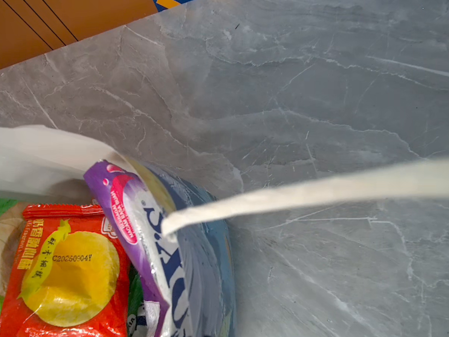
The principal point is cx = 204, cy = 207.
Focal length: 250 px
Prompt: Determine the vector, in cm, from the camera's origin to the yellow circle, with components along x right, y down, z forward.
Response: (-8.5, 5.0, 16.3)

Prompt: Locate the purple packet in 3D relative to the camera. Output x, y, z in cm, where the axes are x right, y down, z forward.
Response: (-2.0, 2.4, 11.6)

